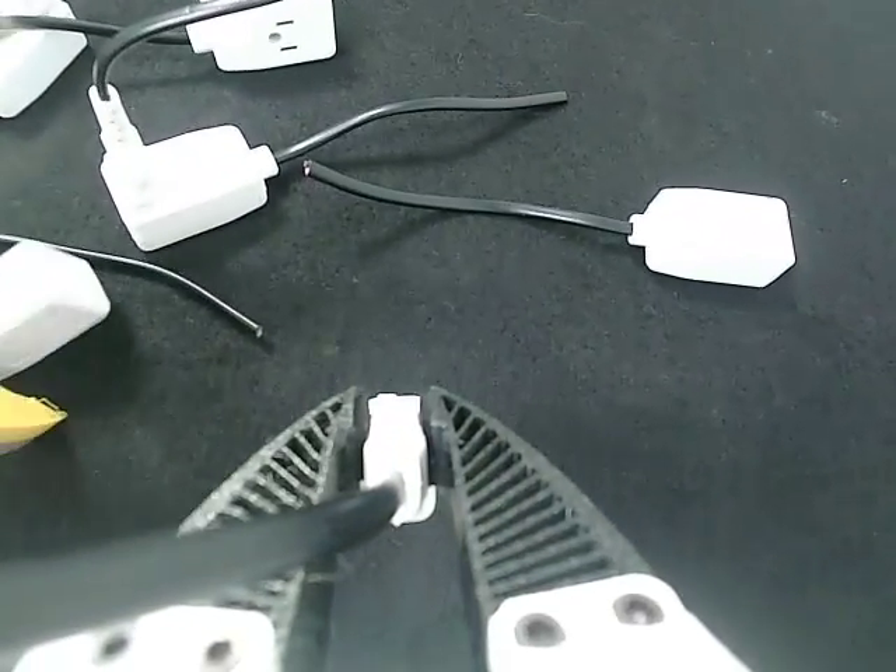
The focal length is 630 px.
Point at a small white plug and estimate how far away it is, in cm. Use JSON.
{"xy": [392, 455], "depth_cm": 12.0}
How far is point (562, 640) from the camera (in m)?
0.077
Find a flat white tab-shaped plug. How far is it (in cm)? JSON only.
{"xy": [713, 237], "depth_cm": 22.2}
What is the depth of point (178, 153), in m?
0.217
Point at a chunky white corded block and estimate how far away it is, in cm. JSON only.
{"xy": [182, 182], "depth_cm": 21.6}
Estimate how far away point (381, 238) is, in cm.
23.6
